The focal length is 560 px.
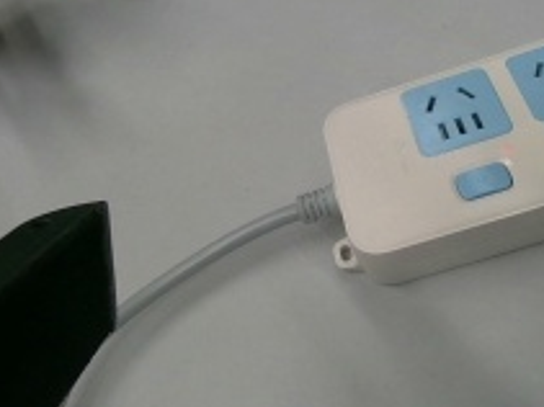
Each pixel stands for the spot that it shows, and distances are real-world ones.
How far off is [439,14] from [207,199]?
148 mm

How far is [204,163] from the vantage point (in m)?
0.276

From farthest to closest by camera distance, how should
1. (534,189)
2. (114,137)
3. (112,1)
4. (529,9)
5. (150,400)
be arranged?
(112,1) → (114,137) → (529,9) → (150,400) → (534,189)

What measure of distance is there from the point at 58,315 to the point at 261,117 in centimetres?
20.7

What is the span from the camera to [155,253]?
25.7 cm

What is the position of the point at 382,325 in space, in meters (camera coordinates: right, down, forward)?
(0.041, 0.044, 0.203)

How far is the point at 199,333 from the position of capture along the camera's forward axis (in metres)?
0.229

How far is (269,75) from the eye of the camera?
0.956 ft

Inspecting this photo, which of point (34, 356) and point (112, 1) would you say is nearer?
point (34, 356)

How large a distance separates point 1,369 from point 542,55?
0.204 meters

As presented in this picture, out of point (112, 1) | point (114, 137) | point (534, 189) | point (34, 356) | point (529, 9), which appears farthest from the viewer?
point (112, 1)

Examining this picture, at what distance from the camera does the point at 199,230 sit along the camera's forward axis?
25.5 centimetres

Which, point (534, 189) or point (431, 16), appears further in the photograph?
point (431, 16)

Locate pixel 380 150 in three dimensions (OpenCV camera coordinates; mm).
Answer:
(41, -20, 207)

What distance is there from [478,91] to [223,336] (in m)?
0.136

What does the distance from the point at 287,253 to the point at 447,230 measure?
0.073 metres

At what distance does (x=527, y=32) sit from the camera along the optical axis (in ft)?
0.811

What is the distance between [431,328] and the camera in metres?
0.196

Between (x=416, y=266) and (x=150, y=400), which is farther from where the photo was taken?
(x=150, y=400)

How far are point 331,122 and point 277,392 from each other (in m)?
0.104

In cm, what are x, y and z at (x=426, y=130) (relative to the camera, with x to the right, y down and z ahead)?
(5.8, -2.7, 20.4)

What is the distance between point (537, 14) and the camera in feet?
0.821

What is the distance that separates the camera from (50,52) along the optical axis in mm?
376
